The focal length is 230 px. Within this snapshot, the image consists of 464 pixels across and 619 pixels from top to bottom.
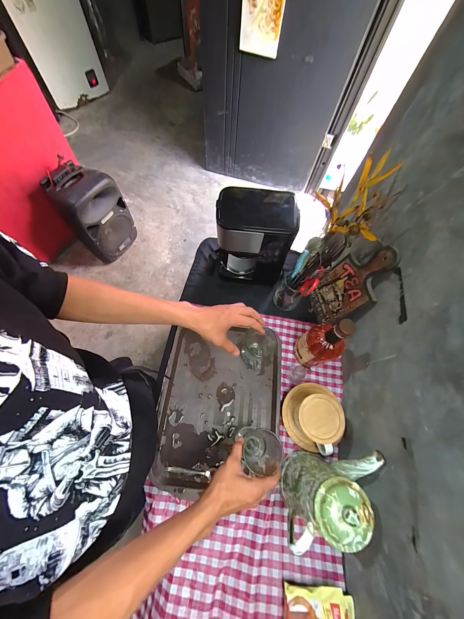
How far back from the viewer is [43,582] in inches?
8.90

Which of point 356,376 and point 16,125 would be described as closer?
point 356,376

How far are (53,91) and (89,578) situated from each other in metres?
2.352

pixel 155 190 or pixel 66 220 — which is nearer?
pixel 66 220

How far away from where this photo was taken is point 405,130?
561 millimetres

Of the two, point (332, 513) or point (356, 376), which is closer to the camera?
point (332, 513)

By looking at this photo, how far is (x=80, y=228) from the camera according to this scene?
1183mm

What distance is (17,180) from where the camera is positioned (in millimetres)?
1020

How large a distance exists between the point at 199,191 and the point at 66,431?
5.824 ft

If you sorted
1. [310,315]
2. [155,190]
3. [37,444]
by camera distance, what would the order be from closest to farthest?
[37,444] < [310,315] < [155,190]

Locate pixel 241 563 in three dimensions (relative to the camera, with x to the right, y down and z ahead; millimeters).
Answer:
(19, 510, 466)

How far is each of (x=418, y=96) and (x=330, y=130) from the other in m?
1.167

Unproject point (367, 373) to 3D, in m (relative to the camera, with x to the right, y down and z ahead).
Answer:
(0.308, 0.146, 0.528)

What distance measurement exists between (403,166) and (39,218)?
1.491 m

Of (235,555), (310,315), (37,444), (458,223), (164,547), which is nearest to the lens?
(37,444)

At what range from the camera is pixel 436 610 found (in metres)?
0.294

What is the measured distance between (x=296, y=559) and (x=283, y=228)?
701mm

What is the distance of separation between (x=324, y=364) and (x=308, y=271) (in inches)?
10.79

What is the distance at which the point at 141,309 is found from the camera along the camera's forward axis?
0.387m

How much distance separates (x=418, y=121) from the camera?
1.693ft

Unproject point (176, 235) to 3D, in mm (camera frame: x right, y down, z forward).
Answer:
(-377, -502, 1579)

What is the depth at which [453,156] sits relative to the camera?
0.415 m

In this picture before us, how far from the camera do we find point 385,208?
0.571 metres
